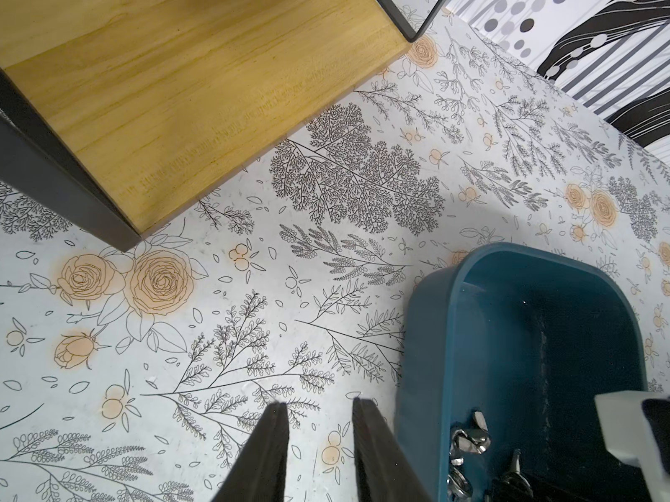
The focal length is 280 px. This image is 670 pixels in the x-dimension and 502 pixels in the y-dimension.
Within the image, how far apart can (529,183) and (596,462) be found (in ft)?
0.734

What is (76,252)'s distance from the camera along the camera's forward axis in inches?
6.19

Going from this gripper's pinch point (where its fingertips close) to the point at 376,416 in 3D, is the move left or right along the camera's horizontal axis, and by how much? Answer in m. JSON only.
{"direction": "right", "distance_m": 0.019}

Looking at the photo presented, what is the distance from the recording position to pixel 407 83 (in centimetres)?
26.8

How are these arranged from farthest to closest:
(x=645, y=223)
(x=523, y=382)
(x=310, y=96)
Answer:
(x=645, y=223) > (x=523, y=382) > (x=310, y=96)

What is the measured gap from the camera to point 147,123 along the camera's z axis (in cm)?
17.4

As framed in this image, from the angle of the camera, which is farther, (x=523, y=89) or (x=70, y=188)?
(x=523, y=89)

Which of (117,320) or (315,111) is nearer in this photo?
(117,320)

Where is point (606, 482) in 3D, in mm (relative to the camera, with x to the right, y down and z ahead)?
(192, 154, 215)

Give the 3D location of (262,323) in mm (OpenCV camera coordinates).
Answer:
(-50, 47, 189)

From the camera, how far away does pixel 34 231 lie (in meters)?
0.152

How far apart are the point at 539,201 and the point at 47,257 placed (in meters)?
0.403

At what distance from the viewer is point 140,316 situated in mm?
164

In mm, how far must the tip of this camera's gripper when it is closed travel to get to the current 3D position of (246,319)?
105

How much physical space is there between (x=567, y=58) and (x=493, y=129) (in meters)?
0.137

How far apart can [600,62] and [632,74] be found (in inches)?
1.39

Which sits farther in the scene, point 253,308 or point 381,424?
point 253,308

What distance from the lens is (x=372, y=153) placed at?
242 mm

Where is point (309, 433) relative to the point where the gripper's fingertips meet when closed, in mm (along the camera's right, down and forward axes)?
(-11, 64, 93)

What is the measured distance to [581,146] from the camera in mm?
338

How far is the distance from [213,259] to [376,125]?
0.171 metres

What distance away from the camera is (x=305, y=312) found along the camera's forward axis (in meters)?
0.200

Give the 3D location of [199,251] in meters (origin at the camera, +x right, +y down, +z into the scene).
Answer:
(-0.091, 0.001, 0.182)

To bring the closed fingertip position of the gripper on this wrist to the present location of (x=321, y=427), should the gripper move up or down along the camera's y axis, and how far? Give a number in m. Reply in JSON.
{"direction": "down", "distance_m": 0.062}

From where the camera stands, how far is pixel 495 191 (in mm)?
282

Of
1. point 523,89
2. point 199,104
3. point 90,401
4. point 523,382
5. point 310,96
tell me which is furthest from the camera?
point 523,89

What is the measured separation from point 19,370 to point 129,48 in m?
0.194
